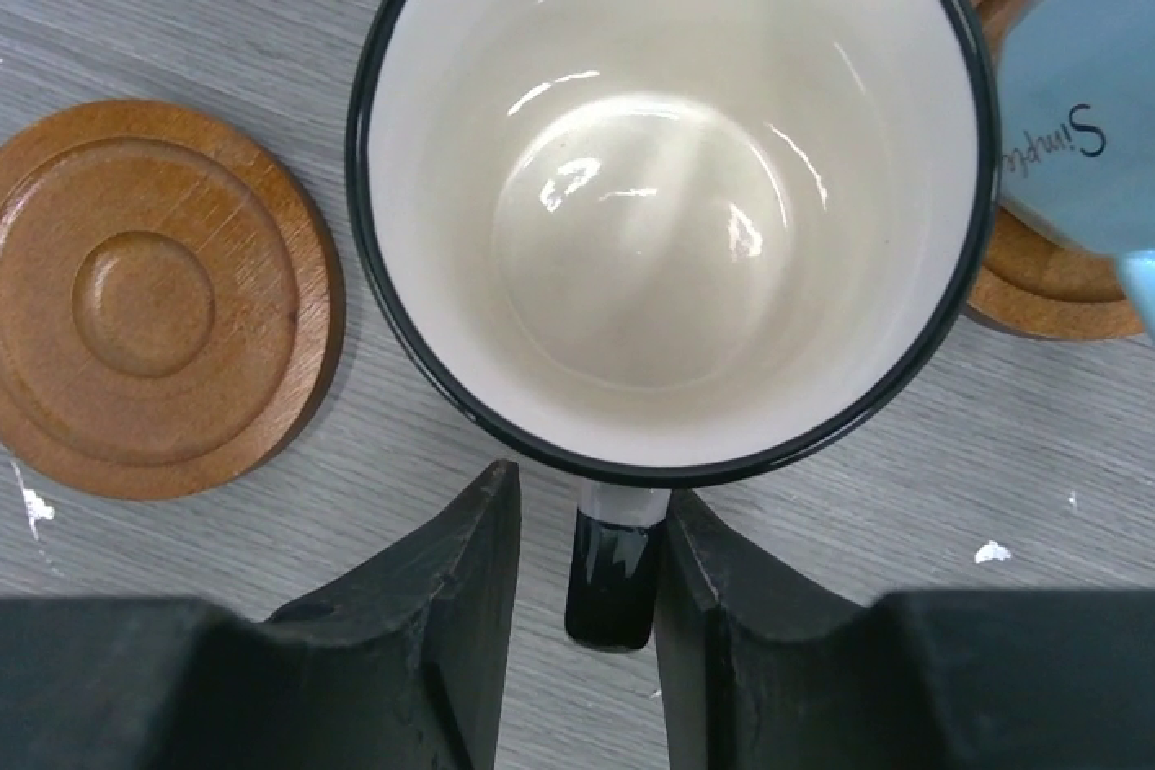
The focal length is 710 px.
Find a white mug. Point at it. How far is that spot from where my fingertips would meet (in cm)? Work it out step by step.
Where the fingertips would meet: at (580, 486), depth ~ 14.9 cm
White mug: at (672, 183), depth ~ 11.3 cm
Ahead = object depth - fingertip depth = 11.3 - 14.9 = -3.6 cm
Right of the fingertips ~ 1.5 cm
Down from the fingertips ~ -5.3 cm
Total distance = sqrt(ahead**2 + right**2 + down**2) = sqrt((-3.6)**2 + 1.5**2 + (-5.3)**2) = 6.6 cm
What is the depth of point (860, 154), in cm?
10.2
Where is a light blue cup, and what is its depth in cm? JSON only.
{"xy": [1144, 82], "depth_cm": 11.5}
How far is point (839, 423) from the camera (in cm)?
9.5
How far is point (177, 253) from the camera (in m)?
0.194
